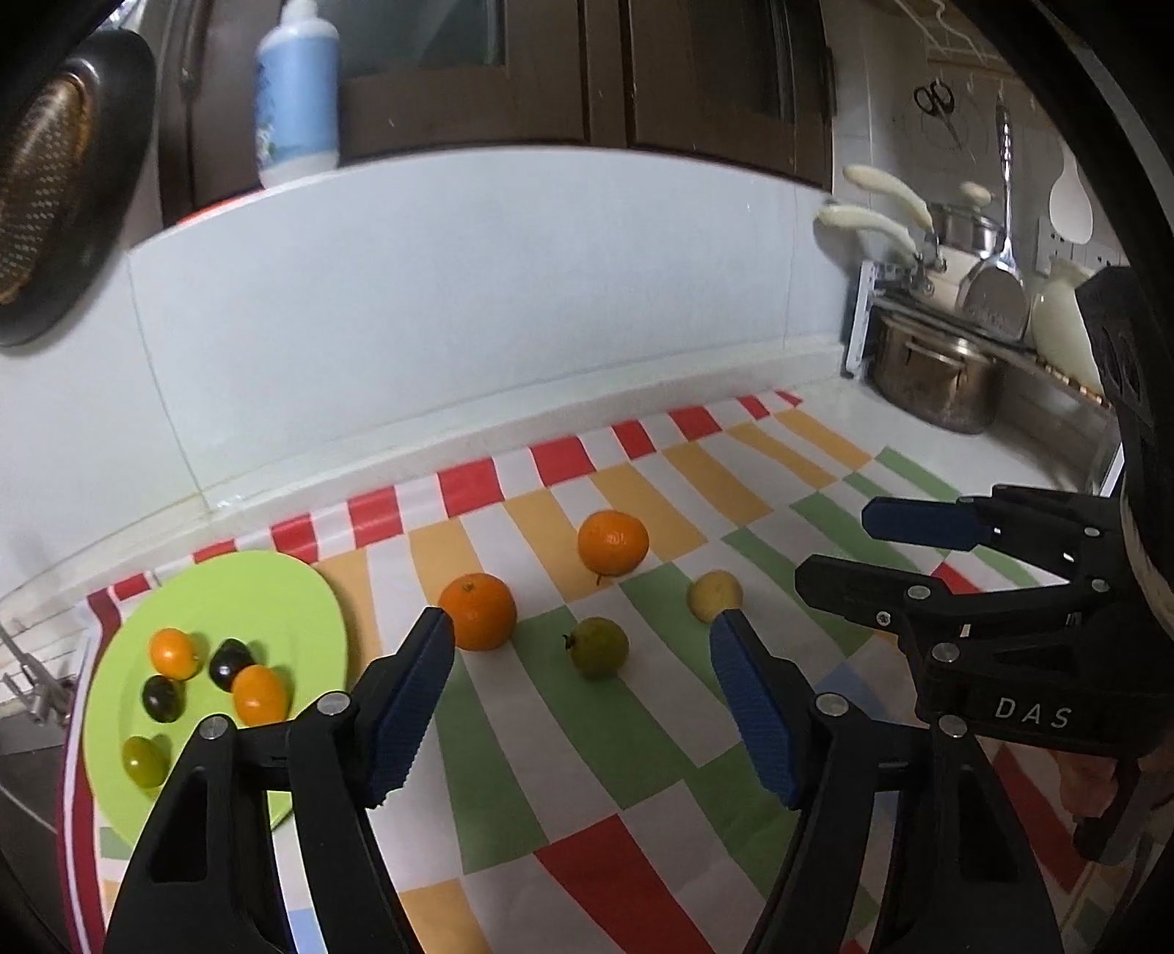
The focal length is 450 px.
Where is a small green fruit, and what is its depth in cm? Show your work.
Location: (601, 646)
Endpoints: (573, 664), (624, 632)
Apparent size = sqrt((624 - 573)^2 + (664 - 632)^2) = 60 px
Physical size ≈ 2.8 cm
Depth = focal length * physical size / apparent size = 450 * 2.8 / 60 = 21.0 cm
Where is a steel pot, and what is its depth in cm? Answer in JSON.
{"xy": [932, 367], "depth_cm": 38.8}
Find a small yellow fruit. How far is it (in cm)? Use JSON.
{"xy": [715, 594], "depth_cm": 21.9}
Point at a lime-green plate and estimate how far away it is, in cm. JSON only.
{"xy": [220, 624], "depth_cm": 21.5}
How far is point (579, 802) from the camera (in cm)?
15.4
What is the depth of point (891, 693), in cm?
17.7
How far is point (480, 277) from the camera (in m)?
0.280
